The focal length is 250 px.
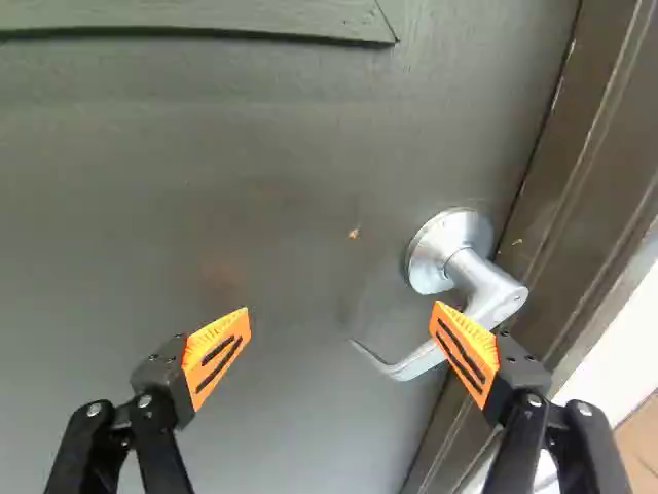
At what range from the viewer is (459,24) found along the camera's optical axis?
139mm

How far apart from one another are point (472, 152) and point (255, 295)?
195 millimetres

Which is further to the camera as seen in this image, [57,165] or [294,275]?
[294,275]

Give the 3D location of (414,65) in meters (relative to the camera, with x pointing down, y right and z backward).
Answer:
(-0.113, 0.045, -0.144)

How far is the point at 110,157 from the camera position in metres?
0.121

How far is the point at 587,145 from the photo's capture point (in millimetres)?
167

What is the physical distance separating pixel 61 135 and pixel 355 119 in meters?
0.147

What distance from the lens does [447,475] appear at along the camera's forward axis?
0.398m

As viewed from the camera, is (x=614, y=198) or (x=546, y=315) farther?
(x=546, y=315)

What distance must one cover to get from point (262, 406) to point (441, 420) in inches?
11.34

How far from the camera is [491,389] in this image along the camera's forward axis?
116 mm

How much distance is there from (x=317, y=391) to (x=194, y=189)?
232 millimetres

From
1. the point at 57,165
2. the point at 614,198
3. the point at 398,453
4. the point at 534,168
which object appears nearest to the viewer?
the point at 57,165

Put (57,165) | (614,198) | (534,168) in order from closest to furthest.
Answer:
1. (57,165)
2. (614,198)
3. (534,168)

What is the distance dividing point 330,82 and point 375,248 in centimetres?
11.6

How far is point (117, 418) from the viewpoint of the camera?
102 millimetres

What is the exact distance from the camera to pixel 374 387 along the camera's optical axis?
0.302m

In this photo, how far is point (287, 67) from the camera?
0.126 metres

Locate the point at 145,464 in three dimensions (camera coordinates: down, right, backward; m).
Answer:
(0.071, -0.066, -0.082)

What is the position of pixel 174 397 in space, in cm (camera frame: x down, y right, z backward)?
(6.4, -7.4, -11.1)

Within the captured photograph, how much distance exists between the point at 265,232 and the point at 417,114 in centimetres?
12.5

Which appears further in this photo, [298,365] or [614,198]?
[298,365]

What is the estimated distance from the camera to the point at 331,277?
0.659ft
